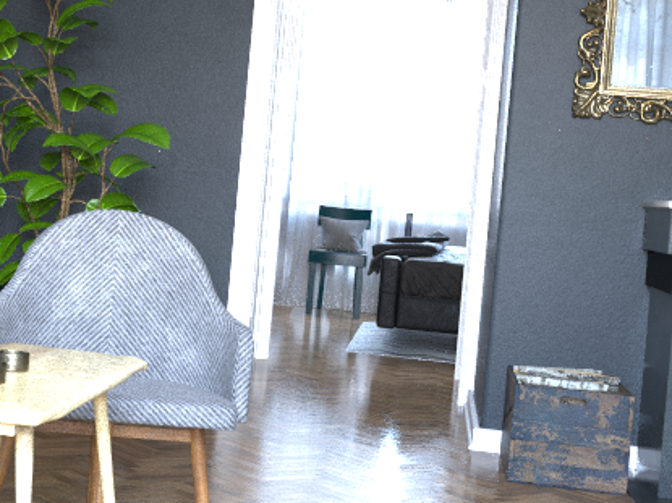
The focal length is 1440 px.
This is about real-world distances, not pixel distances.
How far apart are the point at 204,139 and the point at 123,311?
318 centimetres

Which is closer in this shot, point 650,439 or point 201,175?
point 650,439

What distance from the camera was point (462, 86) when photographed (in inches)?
435

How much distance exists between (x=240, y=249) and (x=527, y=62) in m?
1.80

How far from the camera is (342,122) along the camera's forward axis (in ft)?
36.4

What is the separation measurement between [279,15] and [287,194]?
392 cm

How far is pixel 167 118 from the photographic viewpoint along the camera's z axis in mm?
6644

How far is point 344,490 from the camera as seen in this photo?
4437 mm

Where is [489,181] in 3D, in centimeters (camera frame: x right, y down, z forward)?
(68, -31, 652)

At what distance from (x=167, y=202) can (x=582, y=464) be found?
2.57m

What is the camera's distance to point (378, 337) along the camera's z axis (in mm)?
9324

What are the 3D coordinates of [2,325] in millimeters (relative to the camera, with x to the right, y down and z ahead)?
(-776, 175, 3300)

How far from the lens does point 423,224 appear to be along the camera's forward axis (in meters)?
11.1

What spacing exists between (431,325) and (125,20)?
2724 mm

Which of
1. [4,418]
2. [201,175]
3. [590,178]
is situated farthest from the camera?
[201,175]

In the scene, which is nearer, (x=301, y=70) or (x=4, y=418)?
(x=4, y=418)

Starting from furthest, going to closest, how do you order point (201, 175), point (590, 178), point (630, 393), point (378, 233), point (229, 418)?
1. point (378, 233)
2. point (201, 175)
3. point (590, 178)
4. point (630, 393)
5. point (229, 418)

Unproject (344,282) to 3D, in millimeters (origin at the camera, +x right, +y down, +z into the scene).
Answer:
(56, 234, 11138)

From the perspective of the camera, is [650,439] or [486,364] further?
[486,364]

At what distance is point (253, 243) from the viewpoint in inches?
261

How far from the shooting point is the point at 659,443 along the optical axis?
4.91 m

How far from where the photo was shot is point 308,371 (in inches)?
285

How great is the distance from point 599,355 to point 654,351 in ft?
0.94
